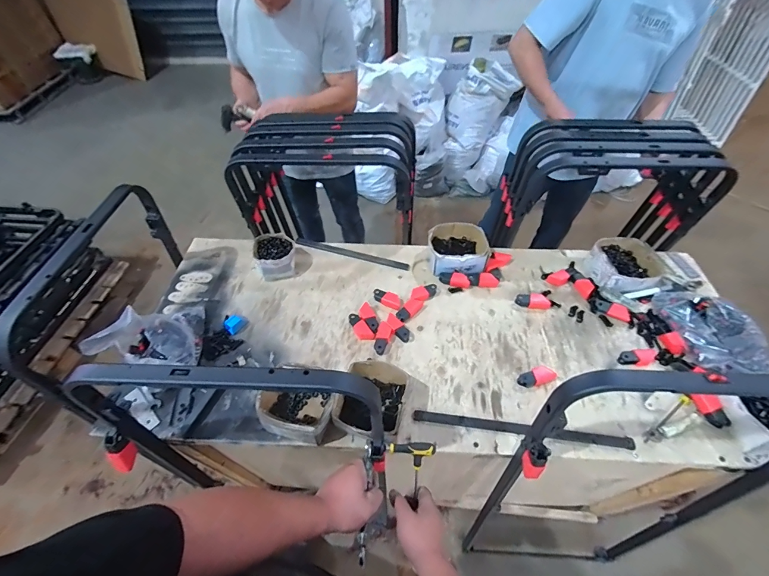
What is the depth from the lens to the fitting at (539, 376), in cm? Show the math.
Edge pixels: (517, 383), (554, 370)
Actual size across the line of sight ≈ 8.9 cm
Size in pixels = √((554 - 517)² + (383 - 370)²) = 39 px
Focal length ≈ 350 px
Distance = focal length × actual size / size in pixels = 350 × 8.9 / 39 = 79.9 cm
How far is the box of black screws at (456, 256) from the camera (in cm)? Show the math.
Edge pixels: (429, 249), (490, 249)
Actual size across the line of sight ≈ 18.7 cm
Size in pixels = 490 - 429 = 61 px
Distance = focal length × actual size / size in pixels = 350 × 18.7 / 61 = 107.3 cm
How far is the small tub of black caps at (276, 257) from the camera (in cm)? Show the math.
Edge pixels: (273, 233), (273, 281)
Actual size across the line of sight ≈ 13.7 cm
Size in pixels = 281 - 233 = 48 px
Distance = focal length × actual size / size in pixels = 350 × 13.7 / 48 = 99.9 cm
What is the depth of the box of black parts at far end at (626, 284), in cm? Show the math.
Edge pixels: (582, 266), (666, 266)
Actual size across the line of sight ≈ 23.7 cm
Size in pixels = 666 - 582 = 84 px
Distance = focal length × actual size / size in pixels = 350 × 23.7 / 84 = 98.8 cm
